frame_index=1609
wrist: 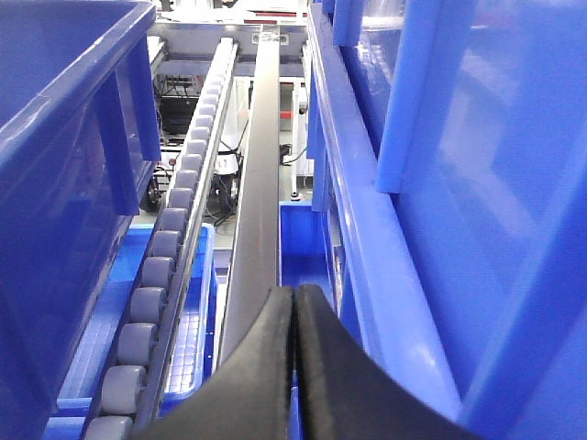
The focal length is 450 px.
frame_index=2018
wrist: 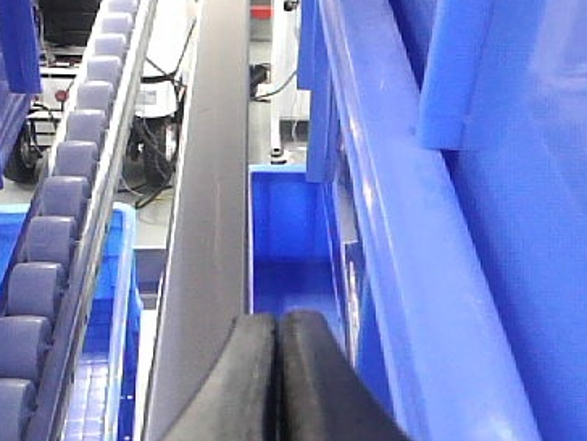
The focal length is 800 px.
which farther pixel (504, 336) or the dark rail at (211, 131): the dark rail at (211, 131)
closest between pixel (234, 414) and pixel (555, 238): pixel (234, 414)
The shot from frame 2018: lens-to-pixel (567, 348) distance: 14.7 centimetres
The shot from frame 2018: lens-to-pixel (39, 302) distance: 37.1 centimetres
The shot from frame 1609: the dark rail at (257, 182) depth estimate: 49.3 centimetres
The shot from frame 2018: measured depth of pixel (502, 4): 16.5 centimetres
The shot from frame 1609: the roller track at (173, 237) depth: 40.5 centimetres
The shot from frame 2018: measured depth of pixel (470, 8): 17.0 centimetres
